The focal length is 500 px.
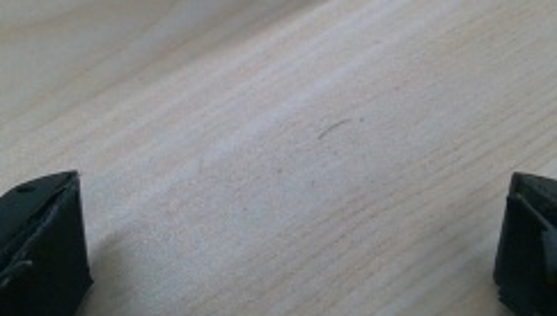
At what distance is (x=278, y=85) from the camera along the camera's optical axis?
12.4 centimetres

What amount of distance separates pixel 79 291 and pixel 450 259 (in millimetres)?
74

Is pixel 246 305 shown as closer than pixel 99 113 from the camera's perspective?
Yes

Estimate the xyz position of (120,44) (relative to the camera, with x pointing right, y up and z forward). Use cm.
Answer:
(-4.1, 3.0, 12.8)

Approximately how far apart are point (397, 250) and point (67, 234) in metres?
0.065

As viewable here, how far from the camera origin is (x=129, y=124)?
0.116 meters

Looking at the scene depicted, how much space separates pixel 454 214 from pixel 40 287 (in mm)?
83

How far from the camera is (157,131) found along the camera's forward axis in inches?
4.56

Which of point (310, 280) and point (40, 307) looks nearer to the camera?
point (40, 307)

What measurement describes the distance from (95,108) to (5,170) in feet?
0.081

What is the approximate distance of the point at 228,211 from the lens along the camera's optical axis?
10.7cm

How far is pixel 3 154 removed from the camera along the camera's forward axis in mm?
111

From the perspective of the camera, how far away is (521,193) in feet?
0.271

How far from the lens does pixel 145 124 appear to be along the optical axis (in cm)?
11.7

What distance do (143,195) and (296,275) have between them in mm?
37

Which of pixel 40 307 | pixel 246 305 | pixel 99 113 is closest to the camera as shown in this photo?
pixel 40 307

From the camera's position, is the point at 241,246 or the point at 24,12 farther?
the point at 24,12

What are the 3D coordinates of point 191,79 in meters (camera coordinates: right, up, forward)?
(-0.022, 0.020, 0.124)

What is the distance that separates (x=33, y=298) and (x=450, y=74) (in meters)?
0.107

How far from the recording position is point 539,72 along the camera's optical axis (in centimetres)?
13.0

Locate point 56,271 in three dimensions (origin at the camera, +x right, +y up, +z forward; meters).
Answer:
(-0.035, -0.018, 0.075)

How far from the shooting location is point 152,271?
9.9cm

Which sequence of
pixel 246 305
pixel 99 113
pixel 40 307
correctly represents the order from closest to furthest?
pixel 40 307
pixel 246 305
pixel 99 113
